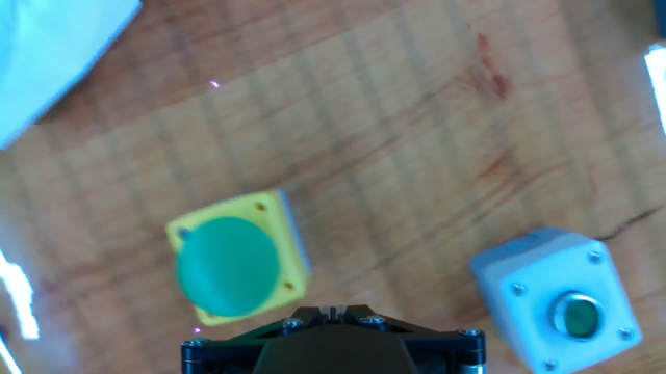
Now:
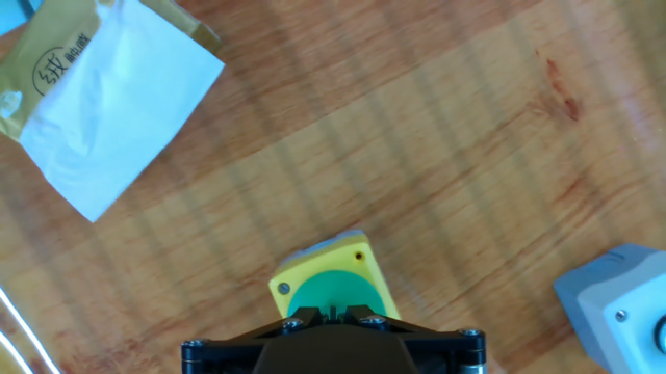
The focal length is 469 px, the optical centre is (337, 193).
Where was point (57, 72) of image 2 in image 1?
out of view
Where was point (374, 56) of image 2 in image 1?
[306, 16]
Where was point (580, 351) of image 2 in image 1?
[494, 333]
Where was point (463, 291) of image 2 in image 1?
[380, 260]
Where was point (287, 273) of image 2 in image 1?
[187, 218]
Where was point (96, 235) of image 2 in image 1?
[16, 170]
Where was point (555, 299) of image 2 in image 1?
[471, 276]
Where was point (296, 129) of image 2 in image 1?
[223, 82]
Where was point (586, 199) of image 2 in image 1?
[508, 178]
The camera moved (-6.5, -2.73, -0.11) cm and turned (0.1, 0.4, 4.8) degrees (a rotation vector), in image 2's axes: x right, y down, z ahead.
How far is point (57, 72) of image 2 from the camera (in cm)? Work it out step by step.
Same point in image 1: out of view, so can't triangulate
Depth by eye ~ 29.1 cm
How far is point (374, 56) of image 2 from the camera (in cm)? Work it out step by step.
Same point in image 1: (306, 16)
Lens distortion: small
Without the rotation = (306, 16) rotated by (-0.1, -0.4, -4.8) degrees = (288, 20)
Disparity in x = 288 - 374 = -86 px
Pixels from centre = 288 - 337 = -49 px
Depth = (focal length * move right - pixels from centre * move ahead) / disparity = (469 * (-6.5) - (-49) * (-0.11)) / (-86) = (-3048.5 - 5.39) / (-86) = -3053.89 / (-86) = 35.5 cm
